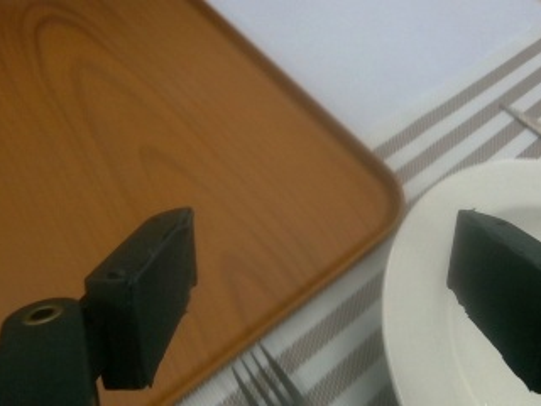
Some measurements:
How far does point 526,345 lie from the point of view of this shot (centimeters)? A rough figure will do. Somewhere near 7 cm.
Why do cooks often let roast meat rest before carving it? Resting helps the meat hold on to its juices when it is cut.
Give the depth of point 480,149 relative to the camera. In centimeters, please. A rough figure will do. I'd estimate 27 cm.
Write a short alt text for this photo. A robot gripper hovers over a table with a brown wood-grain tray, a white plate and a fork on a striped cloth.
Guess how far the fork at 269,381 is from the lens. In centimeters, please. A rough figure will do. I'd say 19 cm.
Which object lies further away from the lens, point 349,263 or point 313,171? Looks like point 313,171.
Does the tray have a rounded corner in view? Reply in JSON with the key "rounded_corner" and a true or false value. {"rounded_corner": true}
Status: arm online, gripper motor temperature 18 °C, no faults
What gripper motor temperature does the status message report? 18 °C
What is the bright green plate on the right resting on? The plate is white, and it's on a striped cloth.
